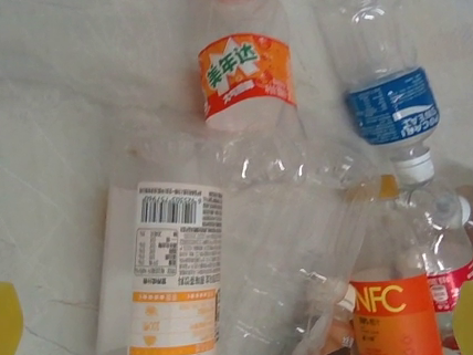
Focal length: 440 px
Operator: Should a gripper that must stay clear of the orange NFC-label bottle @ (397, 333) avoid moving right from the orange-cap bottle @ (242, 56), as seen by the camera?
Robot: yes
Operator: If I tell you to grab whichever is farther right in the image, which do you take, the blue-label bottle @ (389, 101) or the white barcode-label bottle @ (168, 283)?
Robot: the blue-label bottle
Operator: Sweeping the white barcode-label bottle @ (168, 283) farther from the orange NFC-label bottle @ (397, 333): fingers go on which side of the white barcode-label bottle @ (168, 283), left or right, in the camera view?
Robot: right
Operator: Does the orange NFC-label bottle @ (397, 333) fail to be farther from the lens than the white barcode-label bottle @ (168, 283)?
Robot: no
